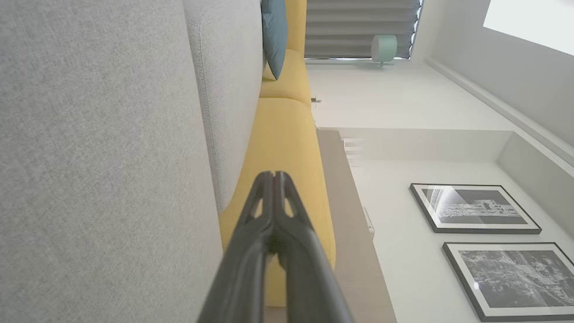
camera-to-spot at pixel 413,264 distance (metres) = 1.48
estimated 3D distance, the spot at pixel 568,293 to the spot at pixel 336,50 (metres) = 3.22
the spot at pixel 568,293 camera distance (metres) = 1.35
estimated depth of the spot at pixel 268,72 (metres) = 1.99
